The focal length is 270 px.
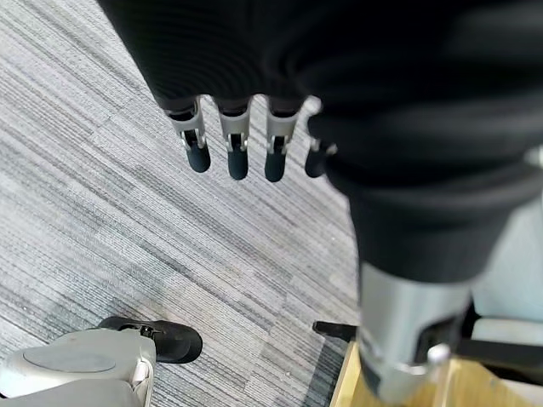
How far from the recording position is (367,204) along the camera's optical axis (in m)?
0.044

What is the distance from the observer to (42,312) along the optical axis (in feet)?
1.422

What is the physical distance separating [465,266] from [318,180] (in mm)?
727

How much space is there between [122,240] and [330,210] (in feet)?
1.644

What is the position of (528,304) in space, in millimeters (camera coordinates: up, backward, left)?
(-201, -507, -512)

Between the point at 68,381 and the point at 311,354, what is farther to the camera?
the point at 311,354

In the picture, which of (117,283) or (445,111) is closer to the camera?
(445,111)

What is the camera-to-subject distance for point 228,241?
0.590 metres

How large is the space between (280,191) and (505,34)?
2.125 ft

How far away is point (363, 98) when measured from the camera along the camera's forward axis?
4.3 cm

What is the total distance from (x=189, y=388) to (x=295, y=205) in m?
0.450

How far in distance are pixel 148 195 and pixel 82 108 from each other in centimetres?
21.2

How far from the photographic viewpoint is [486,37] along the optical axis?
0.038 metres

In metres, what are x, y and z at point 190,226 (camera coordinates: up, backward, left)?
(-0.049, -0.567, 0.170)

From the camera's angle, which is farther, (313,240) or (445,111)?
(313,240)

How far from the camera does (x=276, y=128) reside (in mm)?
131

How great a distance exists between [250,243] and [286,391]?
0.321 m

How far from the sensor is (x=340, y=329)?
1.742 ft

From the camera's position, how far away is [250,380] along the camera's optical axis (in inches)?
20.62

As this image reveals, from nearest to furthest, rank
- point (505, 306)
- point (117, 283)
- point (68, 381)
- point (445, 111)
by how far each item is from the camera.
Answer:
1. point (445, 111)
2. point (68, 381)
3. point (117, 283)
4. point (505, 306)

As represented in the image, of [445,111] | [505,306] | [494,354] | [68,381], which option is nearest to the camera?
[445,111]

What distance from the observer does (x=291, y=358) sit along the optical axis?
1.864 ft

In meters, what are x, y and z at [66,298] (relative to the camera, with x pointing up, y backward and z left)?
(-0.160, -0.452, 0.343)
